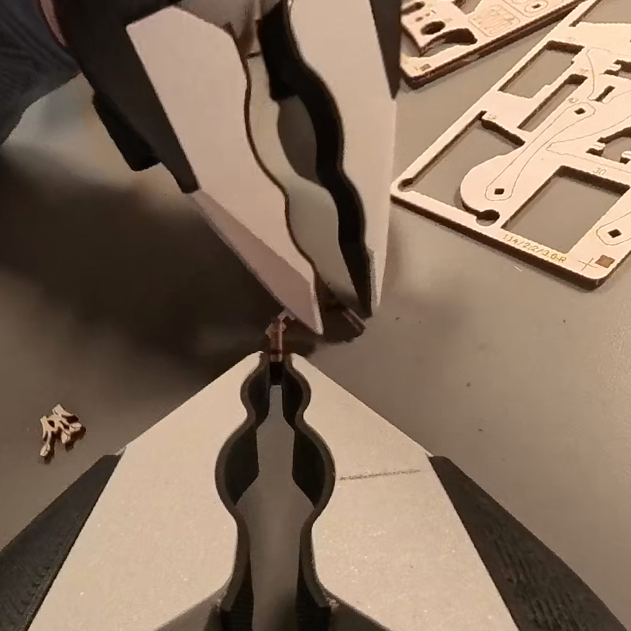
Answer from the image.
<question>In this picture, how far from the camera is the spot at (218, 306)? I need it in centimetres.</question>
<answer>roughly 21.6 centimetres</answer>
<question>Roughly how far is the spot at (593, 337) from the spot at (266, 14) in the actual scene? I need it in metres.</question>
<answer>roughly 0.137 metres</answer>
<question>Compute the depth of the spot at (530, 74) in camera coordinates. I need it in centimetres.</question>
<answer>roughly 25.1 centimetres</answer>
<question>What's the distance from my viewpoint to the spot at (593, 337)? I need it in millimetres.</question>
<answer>roughly 167 millimetres</answer>
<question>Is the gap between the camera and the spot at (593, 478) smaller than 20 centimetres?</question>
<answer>yes</answer>
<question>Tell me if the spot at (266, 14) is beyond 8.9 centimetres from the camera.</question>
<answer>yes</answer>
